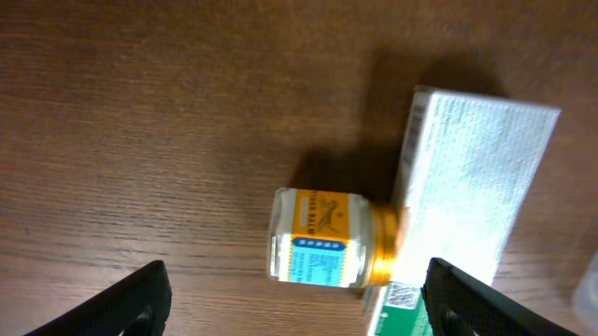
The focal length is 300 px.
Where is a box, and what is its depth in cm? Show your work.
Location: (476, 141)
Edges: (396, 205), (509, 232)
Apparent size = √((509 - 396)² + (232 - 205)²) = 116 px
Physical size ≈ 5.1 cm
Distance from the camera = focal length · physical size / apparent size = 300 · 5.1 / 116 = 13.2 cm
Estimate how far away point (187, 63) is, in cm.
14.3
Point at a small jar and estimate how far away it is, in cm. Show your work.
Location: (333, 230)
Edges: (269, 233), (396, 244)
Apparent size = √((396 - 269)² + (244 - 233)²) = 127 px
Physical size ≈ 5.6 cm
Distance from the camera = focal length · physical size / apparent size = 300 · 5.6 / 127 = 13.2 cm
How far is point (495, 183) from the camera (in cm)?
12.9
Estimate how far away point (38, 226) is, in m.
0.170
